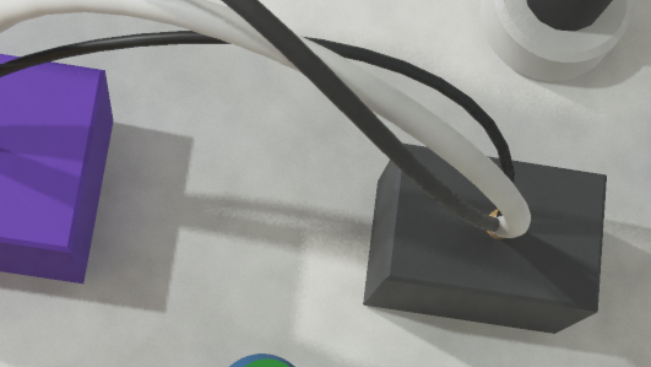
<question>What is the distance between the camera and the spot at pixel (287, 347)? A rough figure will do.</question>
<answer>598 millimetres</answer>
<question>If you measured straight from the spot at pixel (6, 268) to the spot at pixel (287, 347) with a ruler, what would you get? A rough figure will do.</question>
<answer>144 millimetres</answer>
<question>How far away from the viewer does the spot at pixel (592, 125) sit? A rough figure will do.</question>
<answer>650 millimetres</answer>
<question>How much distance separates the camera from the spot at pixel (515, 333)? A rough figure will do.</question>
<answer>614 millimetres</answer>
<question>Which is the more faraway one, the spot at pixel (6, 268) or the spot at pixel (499, 146)?</question>
<answer>The spot at pixel (6, 268)</answer>
<question>From where this photo was taken, how far away is the spot at pixel (454, 125)? A rough figure will do.</question>
<answer>641 millimetres</answer>
<question>Give me the depth of the spot at pixel (343, 318). A rough figure will do.</question>
<answer>605 millimetres</answer>
